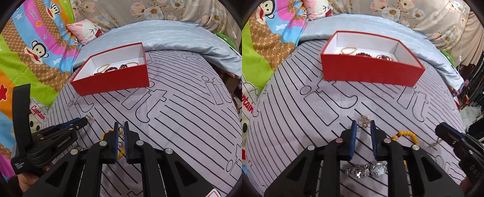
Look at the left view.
How far does the camera sit from the yellow beads located at (121, 154)? 6.0in from the camera.
Is the blue quilt located at (174, 36) farther from the camera than the bedspread located at (181, 121)? Yes.
Along the viewing direction, how far away is point (63, 51)? About 20.8in from the camera.
For this image, determine the depth of the pink pillow located at (88, 30). 28.9in or so.
How much farther than point (147, 92) is point (122, 30) from the camera? Just about 20.2in.
Is it the case that point (113, 169) is closer to the camera than point (60, 139)? No.
